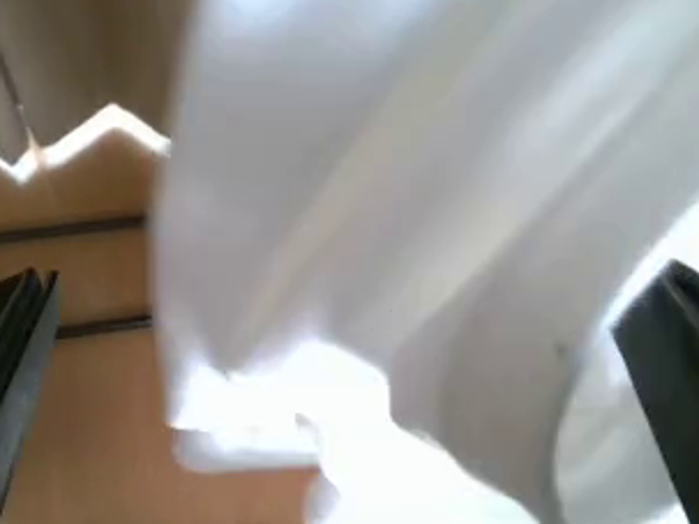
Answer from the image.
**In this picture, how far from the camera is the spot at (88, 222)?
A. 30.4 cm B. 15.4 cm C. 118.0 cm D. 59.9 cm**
C.

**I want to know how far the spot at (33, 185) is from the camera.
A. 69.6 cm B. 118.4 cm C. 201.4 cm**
B.

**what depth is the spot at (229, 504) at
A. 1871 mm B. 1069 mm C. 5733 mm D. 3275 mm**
B.

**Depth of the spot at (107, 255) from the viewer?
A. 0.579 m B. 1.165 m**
B.

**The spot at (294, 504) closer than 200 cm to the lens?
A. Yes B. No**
A.

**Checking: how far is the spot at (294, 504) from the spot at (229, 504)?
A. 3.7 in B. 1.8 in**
A.

